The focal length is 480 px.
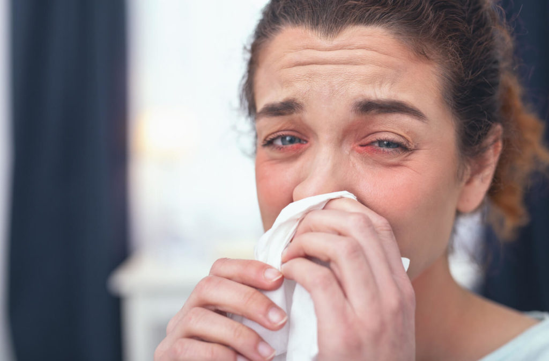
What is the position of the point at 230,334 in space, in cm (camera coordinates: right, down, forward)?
(-8, 27, 86)

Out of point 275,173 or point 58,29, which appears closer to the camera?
point 275,173

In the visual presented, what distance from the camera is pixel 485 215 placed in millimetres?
1824

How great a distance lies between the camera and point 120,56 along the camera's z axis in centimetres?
324

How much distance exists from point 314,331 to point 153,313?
1940 mm

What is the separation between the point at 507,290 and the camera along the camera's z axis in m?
2.71

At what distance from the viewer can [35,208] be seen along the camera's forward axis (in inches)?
129

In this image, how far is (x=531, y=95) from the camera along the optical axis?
247 centimetres

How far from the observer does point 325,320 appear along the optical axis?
31.2 inches

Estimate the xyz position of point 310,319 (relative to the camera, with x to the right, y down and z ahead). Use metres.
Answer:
(0.06, 0.25, 0.86)

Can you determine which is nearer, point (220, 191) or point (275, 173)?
point (275, 173)

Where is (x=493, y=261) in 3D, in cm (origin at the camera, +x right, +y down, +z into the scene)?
(124, 46, 272)

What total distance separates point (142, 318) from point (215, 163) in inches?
45.0

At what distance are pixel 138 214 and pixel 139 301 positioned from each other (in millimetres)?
927

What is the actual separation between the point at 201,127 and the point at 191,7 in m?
0.81

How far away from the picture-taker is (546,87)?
2578 millimetres

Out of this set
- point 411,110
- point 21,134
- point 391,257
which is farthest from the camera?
point 21,134

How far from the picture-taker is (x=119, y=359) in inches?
131

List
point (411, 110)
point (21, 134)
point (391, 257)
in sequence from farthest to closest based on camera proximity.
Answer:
1. point (21, 134)
2. point (411, 110)
3. point (391, 257)

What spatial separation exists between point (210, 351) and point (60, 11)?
120 inches

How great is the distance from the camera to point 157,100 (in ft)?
10.9

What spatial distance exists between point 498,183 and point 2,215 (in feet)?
10.3

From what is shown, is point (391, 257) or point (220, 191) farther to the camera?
point (220, 191)
